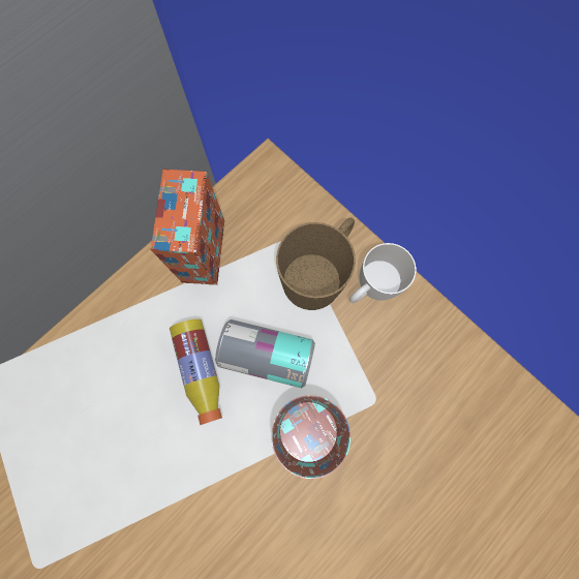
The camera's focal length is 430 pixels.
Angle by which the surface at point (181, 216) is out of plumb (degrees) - 90 deg
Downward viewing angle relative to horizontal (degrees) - 76 deg
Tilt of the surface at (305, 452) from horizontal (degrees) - 0 deg
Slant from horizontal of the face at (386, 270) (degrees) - 0 deg
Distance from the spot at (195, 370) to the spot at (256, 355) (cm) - 8.5 cm
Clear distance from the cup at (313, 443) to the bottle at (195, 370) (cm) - 7.3 cm
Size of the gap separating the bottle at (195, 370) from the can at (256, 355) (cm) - 0.6 cm
